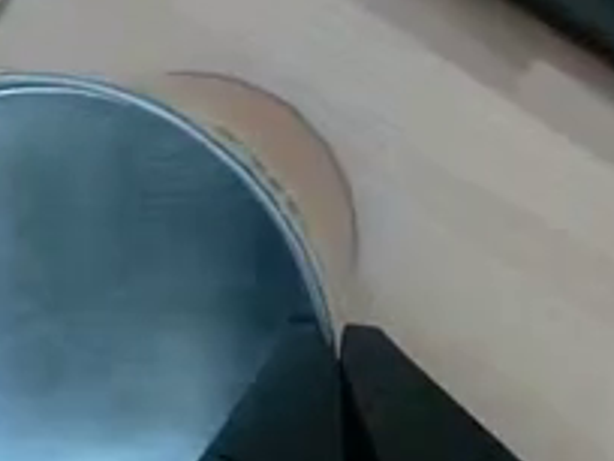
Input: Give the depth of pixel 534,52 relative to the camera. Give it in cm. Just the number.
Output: 24.6
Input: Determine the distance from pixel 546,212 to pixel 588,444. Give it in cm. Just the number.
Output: 5.8
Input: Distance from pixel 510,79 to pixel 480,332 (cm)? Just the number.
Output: 6.3
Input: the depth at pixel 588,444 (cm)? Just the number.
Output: 25.0
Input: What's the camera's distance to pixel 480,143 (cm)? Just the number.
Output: 24.8
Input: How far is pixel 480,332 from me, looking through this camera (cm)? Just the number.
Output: 25.1
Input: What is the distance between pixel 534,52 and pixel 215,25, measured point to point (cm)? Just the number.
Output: 8.0
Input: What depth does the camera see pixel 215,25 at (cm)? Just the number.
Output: 25.1
